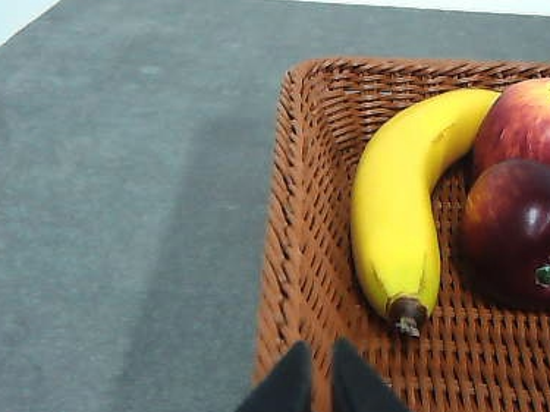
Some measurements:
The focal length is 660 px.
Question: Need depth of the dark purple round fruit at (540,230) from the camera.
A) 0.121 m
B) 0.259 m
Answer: B)

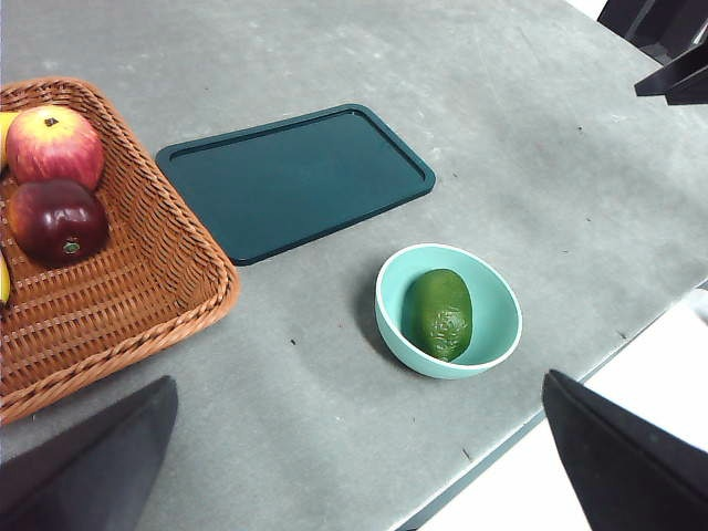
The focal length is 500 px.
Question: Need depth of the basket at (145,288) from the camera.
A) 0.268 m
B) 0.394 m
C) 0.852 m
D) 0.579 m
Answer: B)

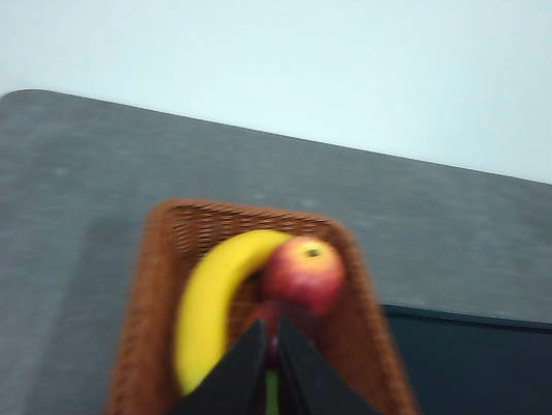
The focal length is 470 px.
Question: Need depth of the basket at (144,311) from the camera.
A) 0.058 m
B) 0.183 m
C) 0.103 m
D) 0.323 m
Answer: D)

